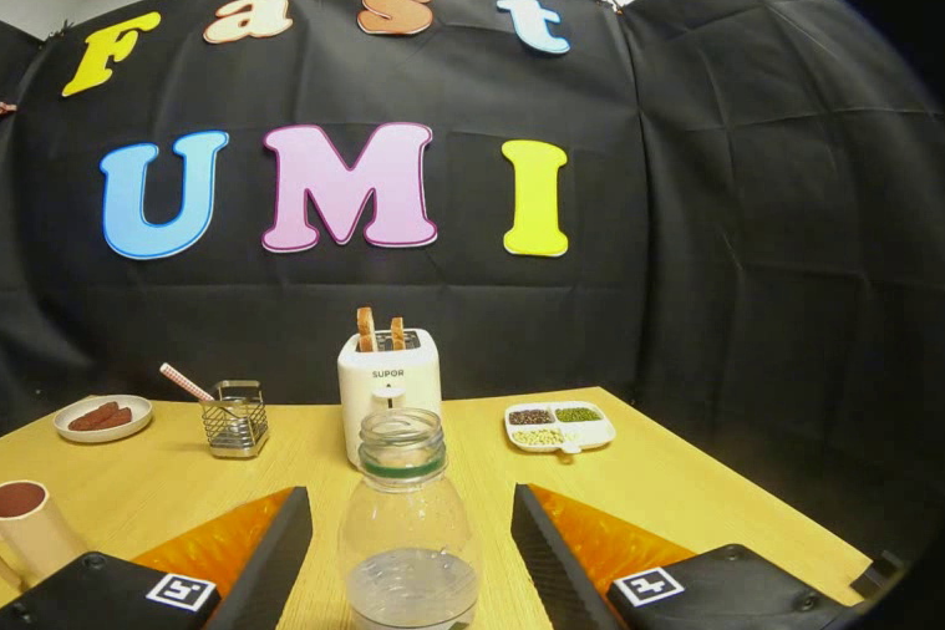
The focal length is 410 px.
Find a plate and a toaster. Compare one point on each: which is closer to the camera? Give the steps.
Plate: at (92, 402), depth ≈ 57.8 cm
Toaster: at (391, 375), depth ≈ 44.4 cm
Comparison: 44.4 < 57.8
Closer: toaster
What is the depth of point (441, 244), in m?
0.777
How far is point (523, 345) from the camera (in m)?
0.829
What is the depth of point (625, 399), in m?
0.892
